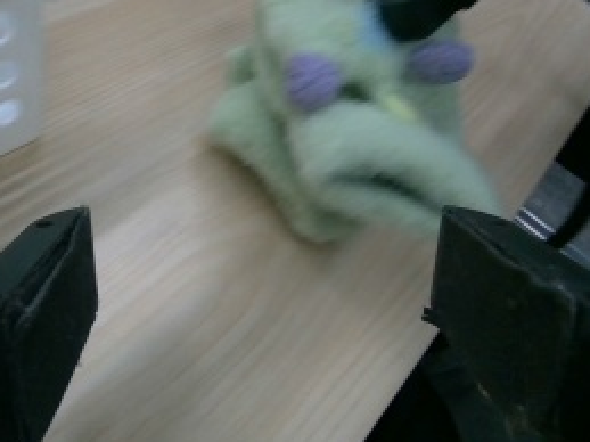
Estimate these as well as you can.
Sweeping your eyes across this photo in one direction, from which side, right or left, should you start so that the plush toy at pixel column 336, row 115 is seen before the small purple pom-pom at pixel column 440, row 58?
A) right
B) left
B
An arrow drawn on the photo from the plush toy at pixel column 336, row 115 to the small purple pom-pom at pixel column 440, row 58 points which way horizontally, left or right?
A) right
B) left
A
